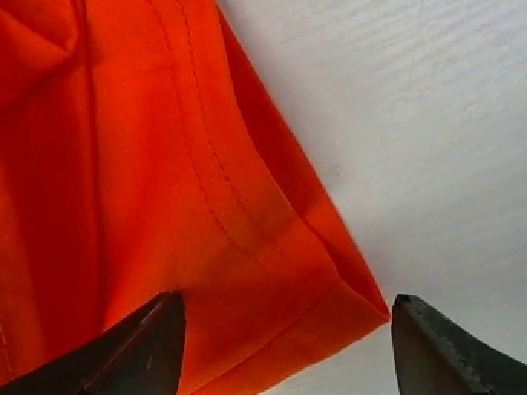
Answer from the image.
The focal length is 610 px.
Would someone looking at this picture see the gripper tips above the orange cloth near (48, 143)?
no
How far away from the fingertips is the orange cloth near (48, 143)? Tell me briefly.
approx 7.2 centimeters
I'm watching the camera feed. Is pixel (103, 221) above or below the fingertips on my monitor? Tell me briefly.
In the camera image, pixel (103, 221) is above the fingertips.
